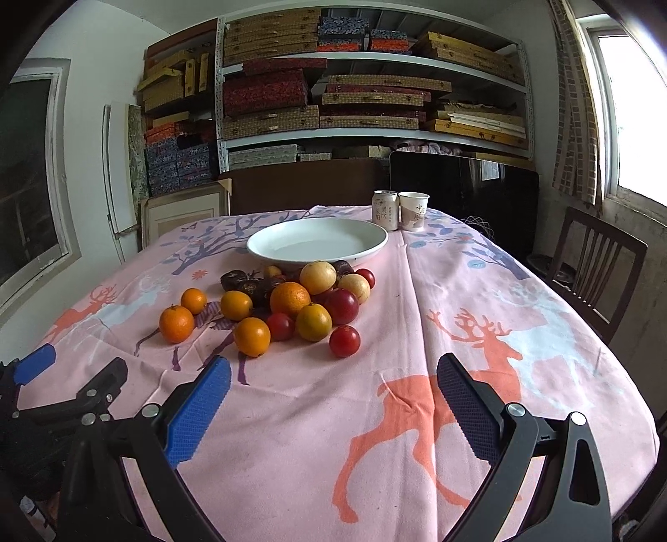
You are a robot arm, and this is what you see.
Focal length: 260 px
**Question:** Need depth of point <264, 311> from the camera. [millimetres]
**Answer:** 309 millimetres

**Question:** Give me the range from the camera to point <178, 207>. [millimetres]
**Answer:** 1245 millimetres

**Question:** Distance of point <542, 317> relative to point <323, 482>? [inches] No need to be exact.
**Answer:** 12 inches

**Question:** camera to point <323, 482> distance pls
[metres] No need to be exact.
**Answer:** 0.13 metres

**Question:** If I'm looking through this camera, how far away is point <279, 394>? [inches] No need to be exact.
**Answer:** 8 inches

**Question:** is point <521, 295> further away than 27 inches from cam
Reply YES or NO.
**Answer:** NO

